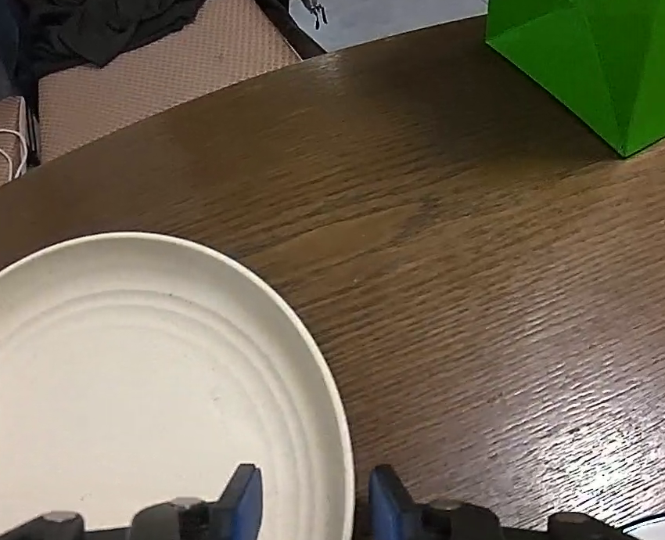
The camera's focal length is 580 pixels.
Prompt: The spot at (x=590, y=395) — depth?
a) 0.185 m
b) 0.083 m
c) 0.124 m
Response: a)

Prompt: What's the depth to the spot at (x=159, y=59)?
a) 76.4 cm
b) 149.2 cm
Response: a)

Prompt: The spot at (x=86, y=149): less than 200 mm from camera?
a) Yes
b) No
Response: b)

